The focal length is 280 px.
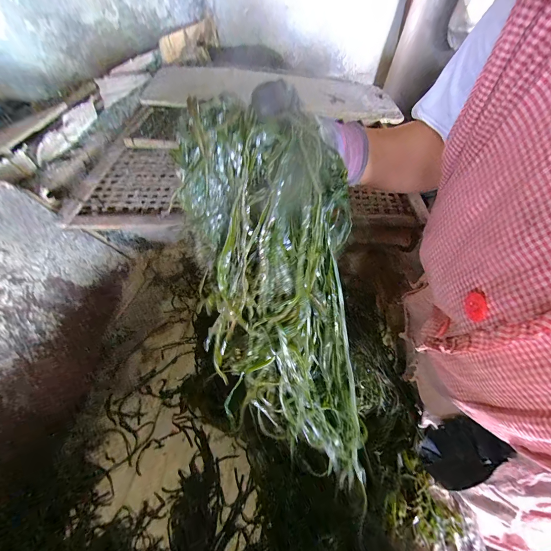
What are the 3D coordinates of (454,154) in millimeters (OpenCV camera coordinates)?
(166, -112, 256)

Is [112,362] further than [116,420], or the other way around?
[112,362]

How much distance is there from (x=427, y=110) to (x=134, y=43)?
270.5cm

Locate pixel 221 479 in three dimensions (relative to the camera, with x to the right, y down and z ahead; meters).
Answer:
(-0.090, 0.341, 0.461)

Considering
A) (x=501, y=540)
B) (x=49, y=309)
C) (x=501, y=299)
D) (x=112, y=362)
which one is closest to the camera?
(x=501, y=299)

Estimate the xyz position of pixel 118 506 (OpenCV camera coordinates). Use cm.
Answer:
(-25.7, 37.9, 45.4)

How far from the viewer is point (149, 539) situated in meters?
0.420

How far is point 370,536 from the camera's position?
330 millimetres

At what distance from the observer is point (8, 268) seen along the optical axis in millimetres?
518

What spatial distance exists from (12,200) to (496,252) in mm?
781

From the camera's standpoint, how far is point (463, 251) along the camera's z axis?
0.743ft

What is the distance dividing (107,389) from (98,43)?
95.69 inches

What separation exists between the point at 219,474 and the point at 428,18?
209.7 centimetres

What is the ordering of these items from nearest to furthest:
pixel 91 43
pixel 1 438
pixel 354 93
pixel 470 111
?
pixel 470 111 → pixel 1 438 → pixel 354 93 → pixel 91 43

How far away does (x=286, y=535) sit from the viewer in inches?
15.13

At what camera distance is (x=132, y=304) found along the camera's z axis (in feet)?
2.298

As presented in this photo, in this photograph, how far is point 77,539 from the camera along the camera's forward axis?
42.7 cm

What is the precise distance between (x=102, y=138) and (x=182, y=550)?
40.53 inches

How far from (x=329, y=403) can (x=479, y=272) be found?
8.08 inches

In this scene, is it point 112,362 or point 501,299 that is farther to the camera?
point 112,362

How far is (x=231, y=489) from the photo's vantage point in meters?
0.449

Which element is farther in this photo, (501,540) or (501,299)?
(501,540)

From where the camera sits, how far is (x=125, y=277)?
2.339 feet
